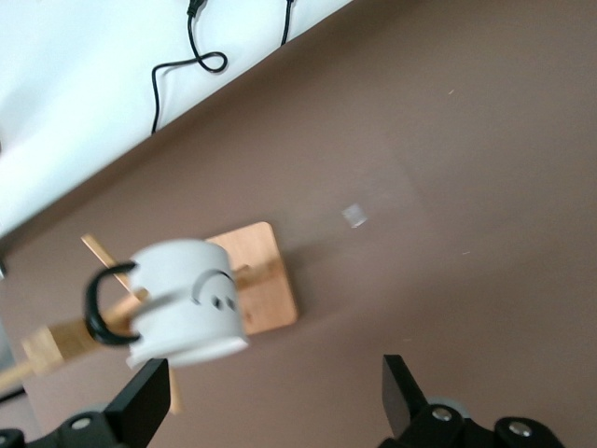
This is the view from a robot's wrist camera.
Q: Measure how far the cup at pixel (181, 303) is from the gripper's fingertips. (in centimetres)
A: 12.3
